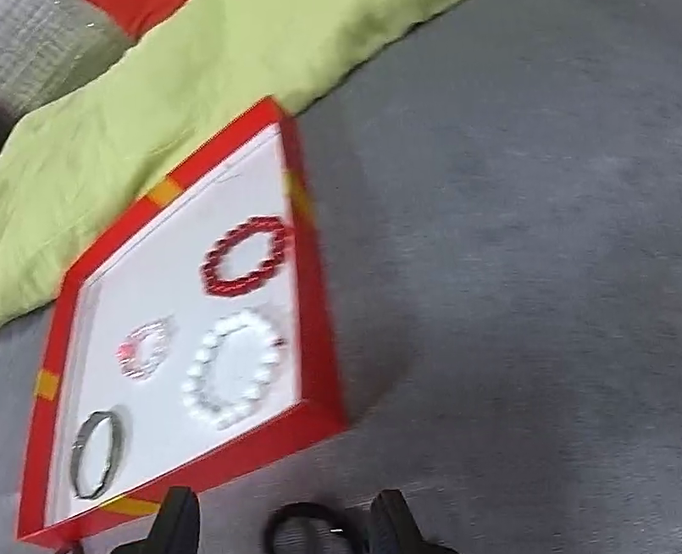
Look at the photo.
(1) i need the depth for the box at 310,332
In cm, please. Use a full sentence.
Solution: Seen from the camera, the box at 310,332 lies at a depth of 22.1 centimeters.
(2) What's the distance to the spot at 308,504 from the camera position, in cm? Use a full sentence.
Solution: The camera is separated from the spot at 308,504 by 19.0 centimeters.
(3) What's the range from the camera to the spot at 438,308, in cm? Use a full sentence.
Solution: Measured from the camera, the spot at 438,308 is 21.8 centimeters away.
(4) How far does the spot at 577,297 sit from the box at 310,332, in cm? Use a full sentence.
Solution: The distance separating the box at 310,332 and the spot at 577,297 is roughly 11.1 centimeters.
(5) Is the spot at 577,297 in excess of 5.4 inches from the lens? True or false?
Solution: True
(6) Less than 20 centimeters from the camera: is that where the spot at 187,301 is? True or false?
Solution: False
